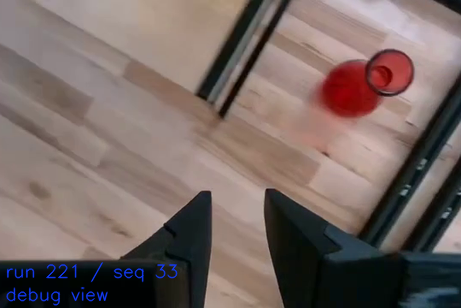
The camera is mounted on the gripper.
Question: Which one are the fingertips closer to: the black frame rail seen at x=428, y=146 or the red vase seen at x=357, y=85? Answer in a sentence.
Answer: The answer is the red vase.

